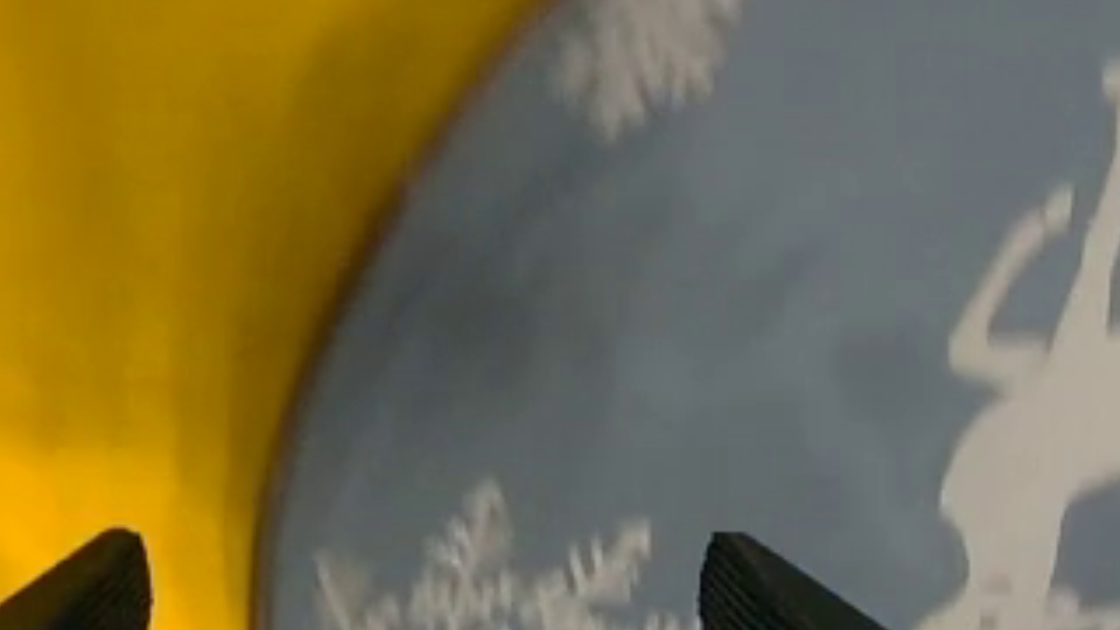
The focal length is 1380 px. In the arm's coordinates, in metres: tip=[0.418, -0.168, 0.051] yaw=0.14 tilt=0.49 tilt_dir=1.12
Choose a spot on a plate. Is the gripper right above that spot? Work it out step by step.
Plate: at (1020, 208)
Going straight down, the gripper lands at: (380, 490)
Gap right in the picture: about 0.091 m
Gap up in the picture: about 0.024 m
Picture right, in the arm's axes = (cos(yaw), sin(yaw)) = (cos(0.14), sin(0.14)) = (0.990, 0.140)
Picture up, in the arm's axes = (-sin(yaw), cos(yaw)) = (-0.140, 0.990)
Move = gap right * picture right + gap up * picture up = 0.091 * (0.990, 0.140) + 0.024 * (-0.140, 0.990) = (0.087, 0.037) m
New position = tip + move = (0.418, -0.168) + (0.087, 0.037) = (0.505, -0.131) m
Distance to move = sqrt(0.087^2 + 0.037^2) = 0.095 m
Lined up (within 0.02 m)? 0.095 >= 0.02, so no
